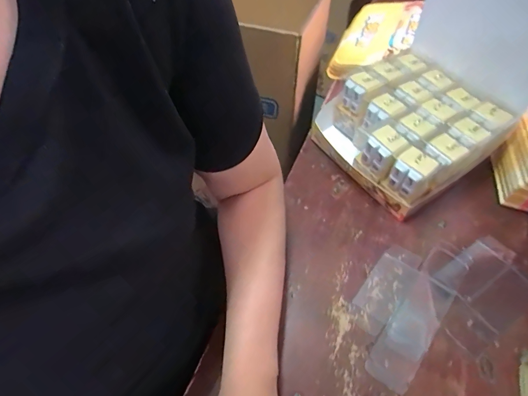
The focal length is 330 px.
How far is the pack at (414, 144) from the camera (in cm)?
49.6
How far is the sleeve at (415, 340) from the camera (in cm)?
38.6
